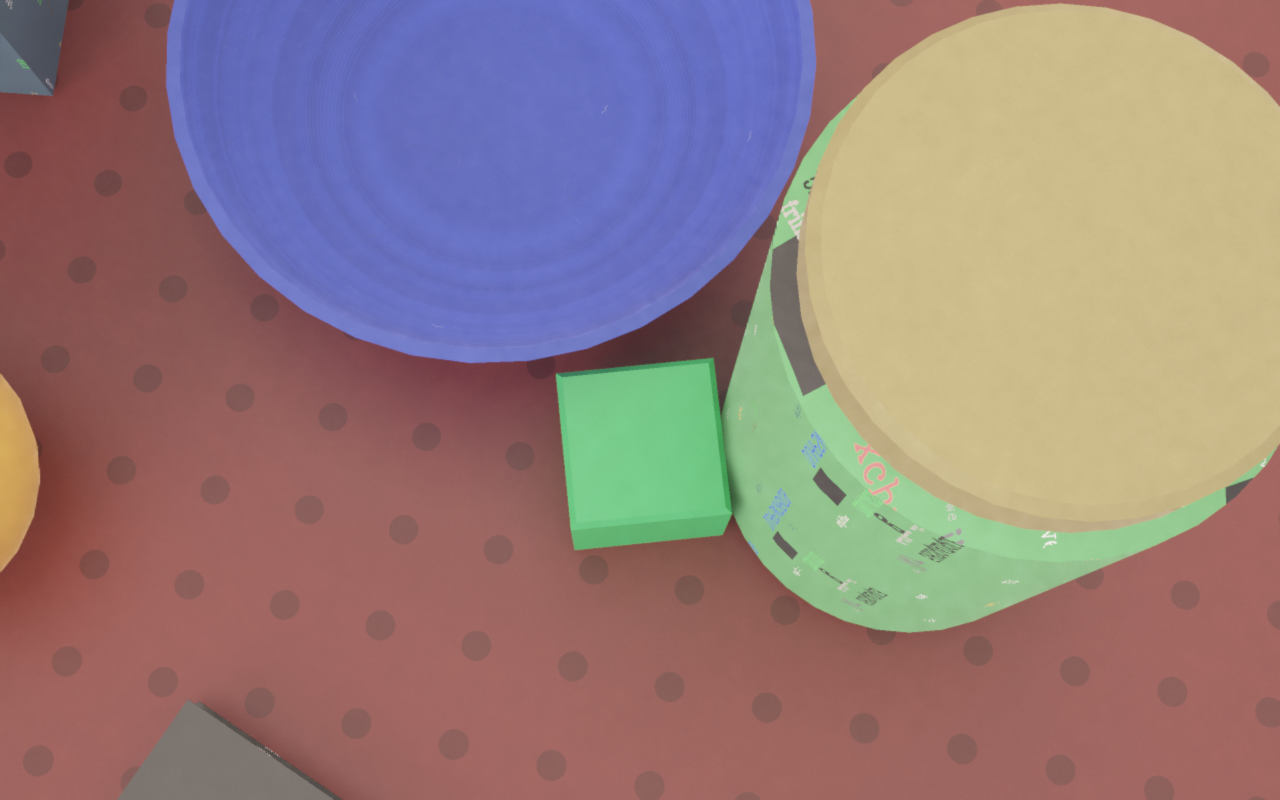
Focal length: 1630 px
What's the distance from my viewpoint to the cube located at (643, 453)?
34.6 cm
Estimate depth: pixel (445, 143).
39.4 cm
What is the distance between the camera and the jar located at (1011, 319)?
23.1 cm
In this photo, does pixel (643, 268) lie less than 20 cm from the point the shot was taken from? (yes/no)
no
